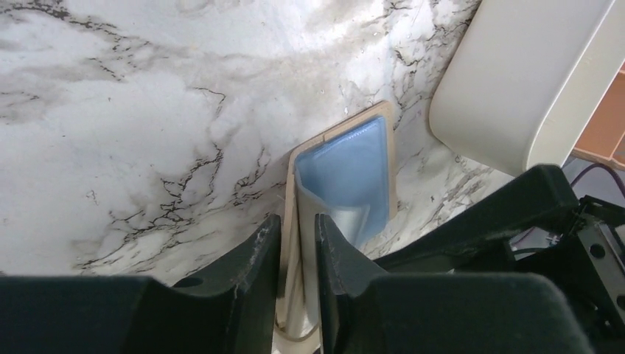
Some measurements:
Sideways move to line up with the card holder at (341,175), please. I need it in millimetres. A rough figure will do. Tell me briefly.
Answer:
Just about 24 mm right.
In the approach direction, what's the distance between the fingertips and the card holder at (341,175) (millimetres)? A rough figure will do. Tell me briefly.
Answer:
Around 53 mm to go.
